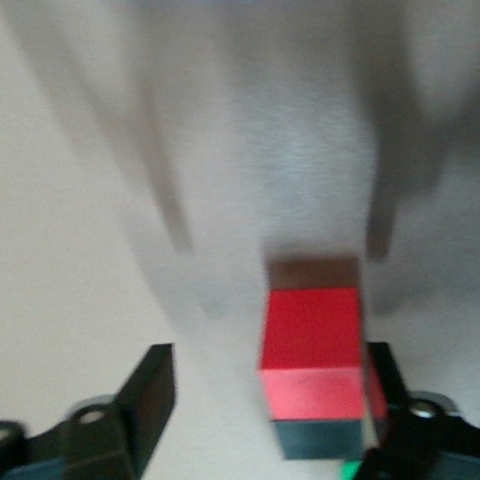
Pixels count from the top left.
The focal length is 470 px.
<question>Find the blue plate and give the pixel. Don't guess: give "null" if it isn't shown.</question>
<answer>null</answer>
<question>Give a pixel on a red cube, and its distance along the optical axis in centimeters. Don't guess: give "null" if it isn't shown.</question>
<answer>[310, 349], 16.2 centimeters</answer>
